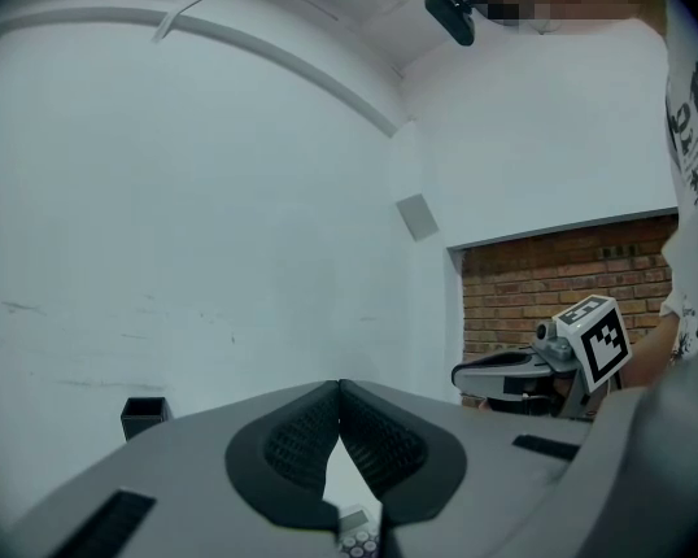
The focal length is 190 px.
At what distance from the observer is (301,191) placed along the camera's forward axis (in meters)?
0.649

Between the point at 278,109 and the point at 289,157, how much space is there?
243mm

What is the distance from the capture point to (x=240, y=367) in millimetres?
453

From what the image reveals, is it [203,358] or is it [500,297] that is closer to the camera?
[203,358]

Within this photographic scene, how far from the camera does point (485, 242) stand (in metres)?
0.896

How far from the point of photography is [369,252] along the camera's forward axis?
839 mm

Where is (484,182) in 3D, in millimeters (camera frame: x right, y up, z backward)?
(730, 523, -887)

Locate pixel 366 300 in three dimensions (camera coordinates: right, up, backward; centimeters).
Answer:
(7.2, -8.7, -79.5)

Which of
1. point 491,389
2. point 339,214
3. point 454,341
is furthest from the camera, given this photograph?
point 454,341

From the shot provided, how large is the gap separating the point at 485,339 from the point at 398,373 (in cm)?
52.9

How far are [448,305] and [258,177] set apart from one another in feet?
3.314

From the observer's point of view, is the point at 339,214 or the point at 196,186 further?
the point at 339,214

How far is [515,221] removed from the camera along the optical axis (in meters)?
0.770

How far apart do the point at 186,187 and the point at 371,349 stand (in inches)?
33.35

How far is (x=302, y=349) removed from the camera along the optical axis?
58.3 centimetres

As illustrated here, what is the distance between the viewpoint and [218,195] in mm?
465

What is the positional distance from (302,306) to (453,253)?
0.929 m

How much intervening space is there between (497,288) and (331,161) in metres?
1.053

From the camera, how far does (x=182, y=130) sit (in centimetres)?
39.0

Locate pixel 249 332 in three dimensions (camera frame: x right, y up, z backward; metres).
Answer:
(-0.270, -0.146, -0.485)

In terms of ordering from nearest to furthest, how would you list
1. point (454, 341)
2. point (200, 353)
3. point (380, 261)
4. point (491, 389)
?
point (491, 389), point (200, 353), point (380, 261), point (454, 341)

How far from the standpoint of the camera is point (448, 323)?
94.1 centimetres

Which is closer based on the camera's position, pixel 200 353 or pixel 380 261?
pixel 200 353
